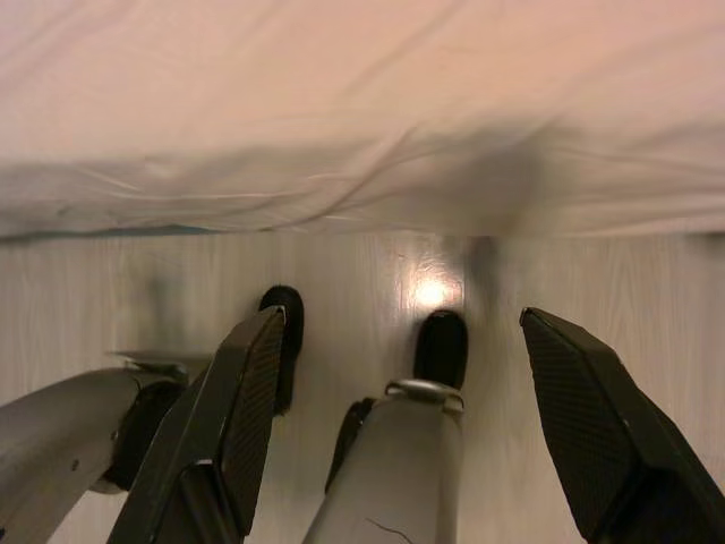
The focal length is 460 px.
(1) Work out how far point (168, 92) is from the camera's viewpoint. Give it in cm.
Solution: Around 26.1 cm.
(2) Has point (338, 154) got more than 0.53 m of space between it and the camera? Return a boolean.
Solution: False
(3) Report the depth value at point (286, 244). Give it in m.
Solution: I'd estimate 0.685 m.
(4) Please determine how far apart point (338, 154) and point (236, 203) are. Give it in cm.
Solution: Just about 9.6 cm.
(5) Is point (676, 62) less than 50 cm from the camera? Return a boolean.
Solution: True
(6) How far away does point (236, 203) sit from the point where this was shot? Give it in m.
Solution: Depth: 0.317 m.
